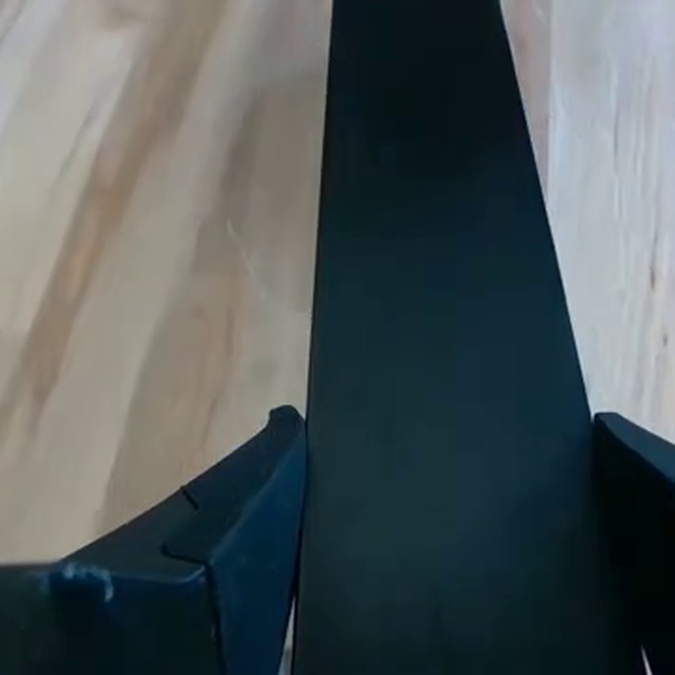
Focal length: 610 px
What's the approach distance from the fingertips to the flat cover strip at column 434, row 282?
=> 11 mm
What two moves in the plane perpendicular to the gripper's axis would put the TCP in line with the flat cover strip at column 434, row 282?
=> 4 mm to the left / 27 mm up
